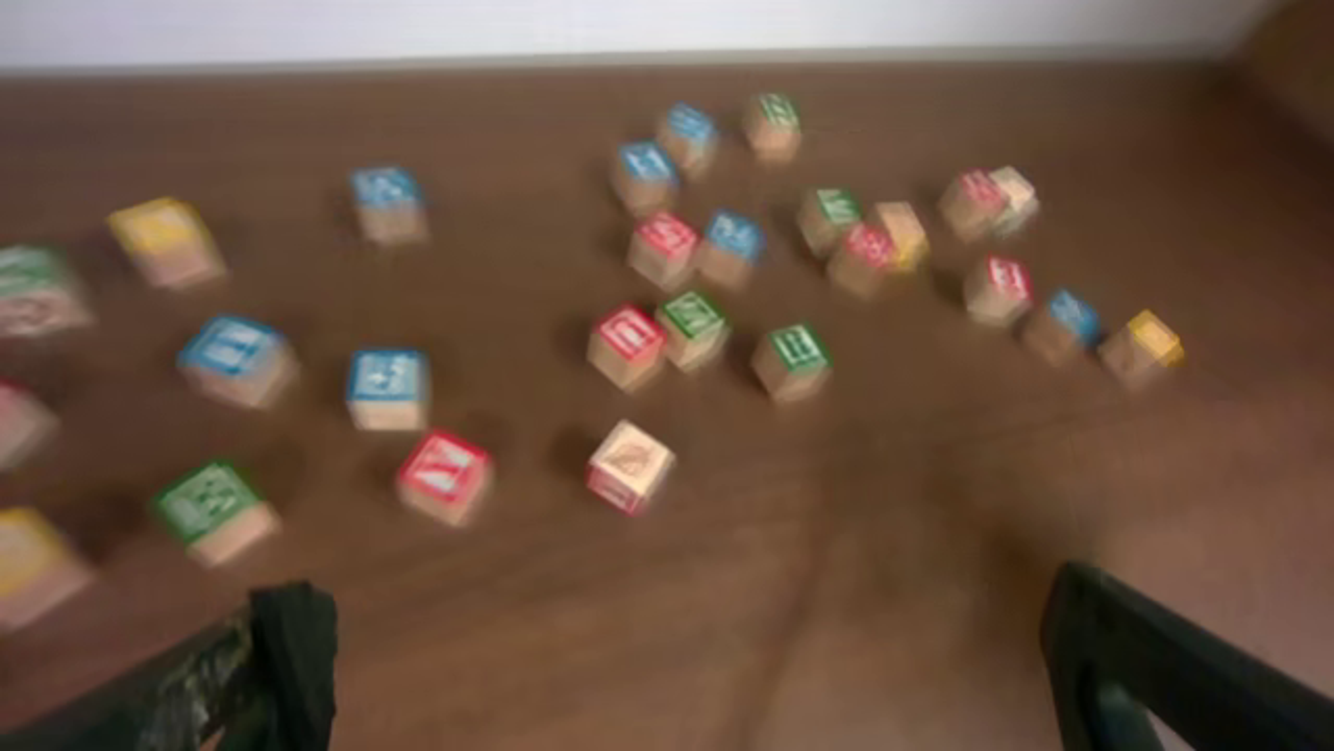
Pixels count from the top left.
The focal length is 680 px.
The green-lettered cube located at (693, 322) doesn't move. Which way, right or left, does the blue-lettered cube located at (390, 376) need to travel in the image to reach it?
right
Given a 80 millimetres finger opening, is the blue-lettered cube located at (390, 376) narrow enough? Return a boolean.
True
